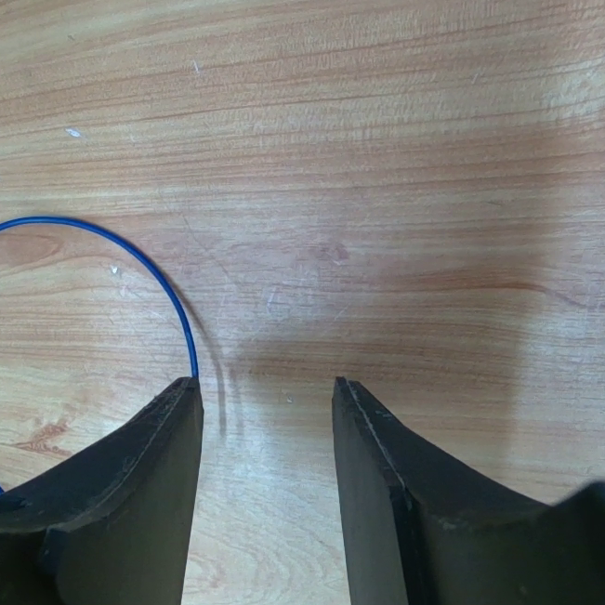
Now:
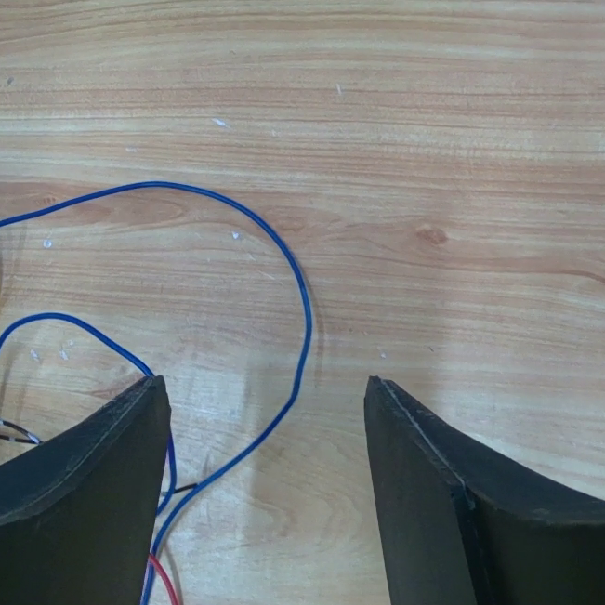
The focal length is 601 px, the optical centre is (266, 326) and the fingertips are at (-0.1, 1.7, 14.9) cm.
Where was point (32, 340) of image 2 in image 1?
out of view
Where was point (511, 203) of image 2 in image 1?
[425, 197]
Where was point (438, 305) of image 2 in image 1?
[344, 338]
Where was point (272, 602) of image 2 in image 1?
out of view
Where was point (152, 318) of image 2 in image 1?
[53, 367]
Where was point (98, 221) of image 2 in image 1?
out of view
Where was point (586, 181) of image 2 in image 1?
[526, 155]
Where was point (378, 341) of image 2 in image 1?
[282, 384]
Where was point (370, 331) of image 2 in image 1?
[271, 372]
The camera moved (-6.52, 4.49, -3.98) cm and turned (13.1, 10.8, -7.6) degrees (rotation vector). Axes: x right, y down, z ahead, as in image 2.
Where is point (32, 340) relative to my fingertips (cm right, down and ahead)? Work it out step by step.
Same point in image 1: out of view, so can't triangulate
Depth ≈ 21.2 cm
Right of the camera = (x − centre x) × depth / focal length = (32 − 266) × 21.2 / 601 = -8.3 cm
Down from the camera = (y − centre y) × depth / focal length = (340 − 326) × 21.2 / 601 = 0.5 cm
Offset = (right, down, depth) − fingertips = (-8.3, 0.5, 21.2) − (-0.1, 1.7, 14.9) = (-8.2, -1.2, 6.3) cm
Between the fingers? no
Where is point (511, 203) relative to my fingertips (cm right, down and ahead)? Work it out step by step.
Same point in image 1: (425, 197)
Lens distortion: small
With the camera's turn undone = (425, 197) rotated by (-13.1, -10.8, 7.6) degrees = (312, 352)
Parallax in x = 312 − 511 = -199 px
Pixels from centre = 312 − 266 = 46 px
Depth = (focal length × move right − pixels from centre × move ahead) / parallax = (601 × (-6.52) − 46 × (-3.98)) / (-199) = (-3918.52 − (-183.08)) / (-199) = -3735.44 / (-199) = 18.8 cm
Right of the camera = (x − centre x) × depth / focal length = (511 − 266) × 18.8 / 601 = 7.7 cm
Down from the camera = (y − centre y) × depth / focal length = (203 − 326) × 18.8 / 601 = -3.8 cm
Offset = (right, down, depth) − fingertips = (7.7, -3.8, 18.8) − (-0.1, 1.7, 14.9) = (7.8, -5.5, 3.9) cm
Between the fingers? no
